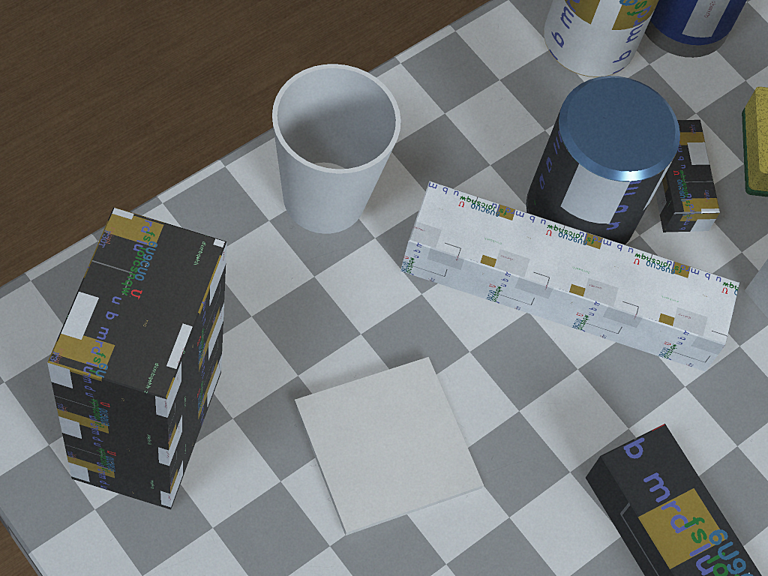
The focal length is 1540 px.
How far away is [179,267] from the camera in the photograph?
77.8 cm

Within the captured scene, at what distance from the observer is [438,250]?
94.7 cm

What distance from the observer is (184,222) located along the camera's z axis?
0.984 metres

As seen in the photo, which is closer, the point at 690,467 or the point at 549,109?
the point at 690,467

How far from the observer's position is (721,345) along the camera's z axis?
942mm

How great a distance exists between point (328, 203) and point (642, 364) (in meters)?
0.223

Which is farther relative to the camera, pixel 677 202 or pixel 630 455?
pixel 677 202

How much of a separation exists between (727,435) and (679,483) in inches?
3.04

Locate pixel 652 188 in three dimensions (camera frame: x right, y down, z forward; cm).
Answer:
(16.3, -6.0, 93.5)

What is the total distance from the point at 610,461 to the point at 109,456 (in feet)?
0.943

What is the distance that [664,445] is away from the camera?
35.77 inches

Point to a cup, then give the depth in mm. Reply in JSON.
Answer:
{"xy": [332, 136], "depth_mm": 988}

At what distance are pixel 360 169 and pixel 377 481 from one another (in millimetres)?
185

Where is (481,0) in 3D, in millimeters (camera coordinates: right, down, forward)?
(134, -397, 2128)

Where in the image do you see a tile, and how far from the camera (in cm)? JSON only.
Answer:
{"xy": [388, 445], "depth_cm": 92.6}

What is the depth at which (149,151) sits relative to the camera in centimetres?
196.4

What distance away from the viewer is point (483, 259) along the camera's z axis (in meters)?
0.947

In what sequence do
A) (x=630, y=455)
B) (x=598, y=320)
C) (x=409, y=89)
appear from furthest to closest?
(x=409, y=89) > (x=598, y=320) > (x=630, y=455)

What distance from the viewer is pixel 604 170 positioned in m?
0.907
